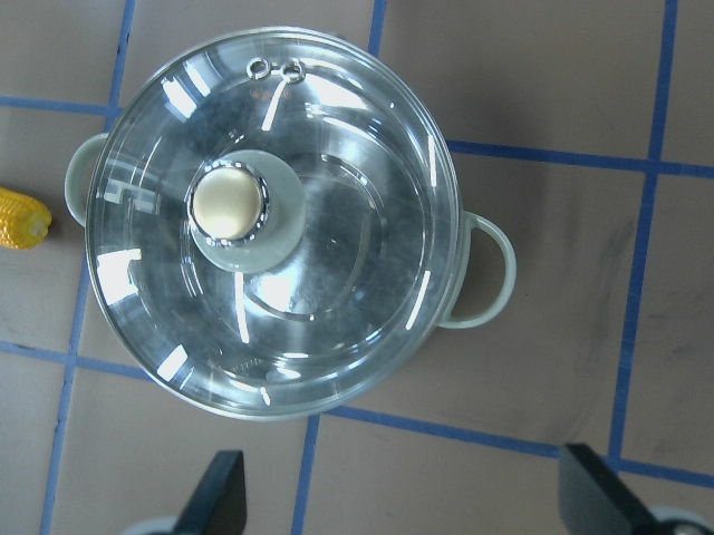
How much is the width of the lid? Something like 0.237 m.
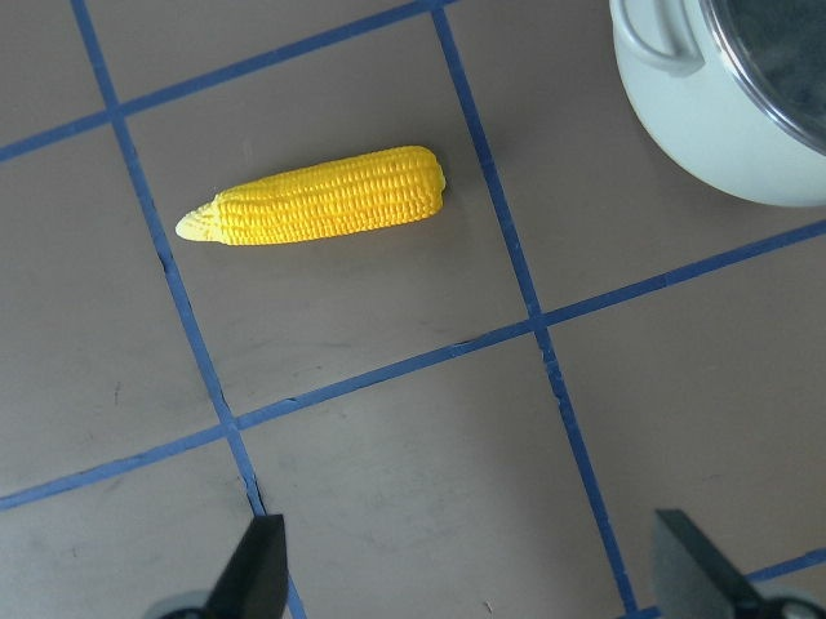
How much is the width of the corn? Something like 0.045 m.
